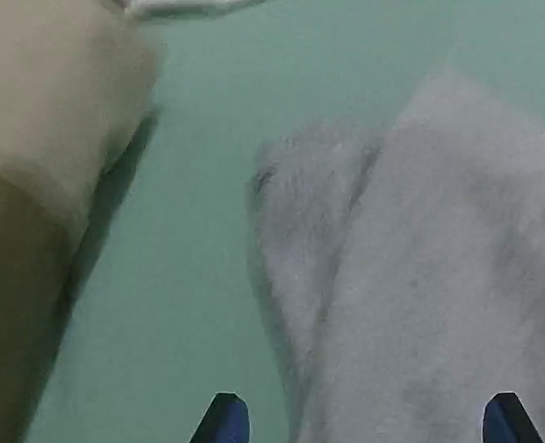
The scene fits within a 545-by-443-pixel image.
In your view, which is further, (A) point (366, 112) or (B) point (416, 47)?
(B) point (416, 47)

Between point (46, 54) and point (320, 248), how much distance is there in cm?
14.6

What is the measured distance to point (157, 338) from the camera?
0.681 ft

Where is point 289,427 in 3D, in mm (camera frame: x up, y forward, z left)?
(-78, 180, -5)

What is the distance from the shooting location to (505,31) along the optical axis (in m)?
0.349

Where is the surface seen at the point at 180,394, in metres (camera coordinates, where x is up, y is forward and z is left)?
(-0.068, 0.192, 0.039)

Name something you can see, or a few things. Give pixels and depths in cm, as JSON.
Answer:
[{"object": "green bed sheet", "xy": [389, 8], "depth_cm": 36.7}, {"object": "large grey garment", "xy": [534, 293], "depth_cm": 17.9}]

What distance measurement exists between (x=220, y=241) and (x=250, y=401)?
79mm

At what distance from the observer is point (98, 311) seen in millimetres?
217

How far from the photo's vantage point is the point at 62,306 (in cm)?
21.9

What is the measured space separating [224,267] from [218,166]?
0.210 feet

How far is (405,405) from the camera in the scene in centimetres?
15.9

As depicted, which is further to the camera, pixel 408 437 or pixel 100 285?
pixel 100 285

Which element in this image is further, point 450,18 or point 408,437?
point 450,18

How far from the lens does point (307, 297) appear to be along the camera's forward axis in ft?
0.645

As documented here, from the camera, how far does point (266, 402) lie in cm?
18.8

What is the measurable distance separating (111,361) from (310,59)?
0.225m

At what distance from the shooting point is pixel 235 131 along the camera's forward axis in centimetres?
28.2
